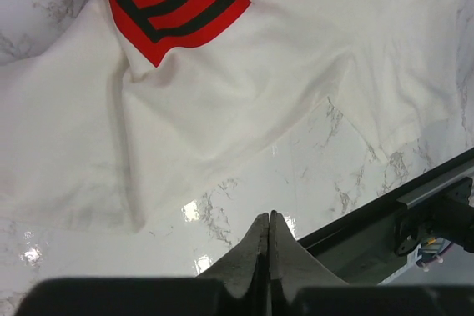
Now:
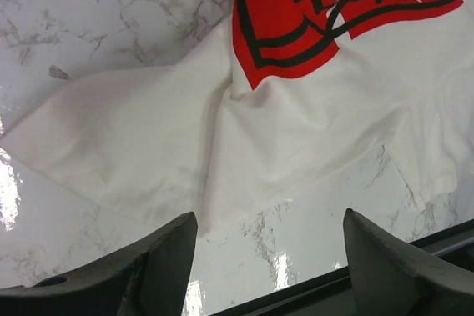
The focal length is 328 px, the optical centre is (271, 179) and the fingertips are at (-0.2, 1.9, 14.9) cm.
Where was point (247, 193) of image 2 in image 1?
[180, 177]
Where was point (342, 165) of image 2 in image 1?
[287, 129]
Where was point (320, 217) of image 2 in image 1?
[275, 187]
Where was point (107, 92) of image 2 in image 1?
out of view
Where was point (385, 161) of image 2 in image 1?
[336, 117]
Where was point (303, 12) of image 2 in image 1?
out of view
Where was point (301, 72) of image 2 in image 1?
[206, 37]
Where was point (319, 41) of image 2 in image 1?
out of view
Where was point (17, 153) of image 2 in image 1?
out of view
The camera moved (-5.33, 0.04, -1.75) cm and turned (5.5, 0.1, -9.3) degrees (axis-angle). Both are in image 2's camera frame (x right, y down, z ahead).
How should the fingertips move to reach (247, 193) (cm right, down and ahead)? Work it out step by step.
Same point in image 1: (180, 177)
Lens distortion: small
Corrected for the turn = (180, 177) rotated by (-5.5, -0.1, 9.3) degrees = (178, 194)
Shift in x = 178 − 247 = -69 px
Pixels from centre = 178 − 271 = -93 px
Depth = (focal length × move right − pixels from centre × move ahead) ÷ shift = (328 × (-5.33) − (-93) × (-1.75)) ÷ (-69) = (-1748.24 − 162.75) ÷ (-69) = -1910.99 ÷ (-69) = 27.7 cm
Right of the camera = (x − centre x) × depth ÷ focal length = (247 − 271) × 27.7 ÷ 328 = -2.0 cm
Down from the camera = (y − centre y) × depth ÷ focal length = (193 − 179) × 27.7 ÷ 328 = 1.2 cm
Offset = (right, down, depth) − fingertips = (-2.0, 1.2, 27.7) − (-0.2, 1.9, 14.9) = (-1.8, -0.7, 12.8) cm
Would closing now pinch that exact spot? no
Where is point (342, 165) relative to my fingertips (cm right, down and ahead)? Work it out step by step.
Same point in image 1: (287, 129)
Lens distortion: small
Corrected for the turn = (287, 129) rotated by (-5.5, -0.1, 9.3) degrees = (292, 164)
Shift in x = 292 − 342 = -50 px
Pixels from centre = 292 − 271 = 21 px
Depth = (focal length × move right − pixels from centre × move ahead) ÷ shift = (328 × (-5.33) − 21 × (-1.75)) ÷ (-50) = (-1748.24 − (-36.75)) ÷ (-50) = -1711.49 ÷ (-50) = 34.2 cm
Right of the camera = (x − centre x) × depth ÷ focal length = (342 − 271) × 34.2 ÷ 328 = 7.4 cm
Down from the camera = (y − centre y) × depth ÷ focal length = (165 − 179) × 34.2 ÷ 328 = -1.5 cm
Offset = (right, down, depth) − fingertips = (7.4, -1.5, 34.2) − (-0.2, 1.9, 14.9) = (7.6, -3.4, 19.3) cm
Would closing now pinch that exact spot? no
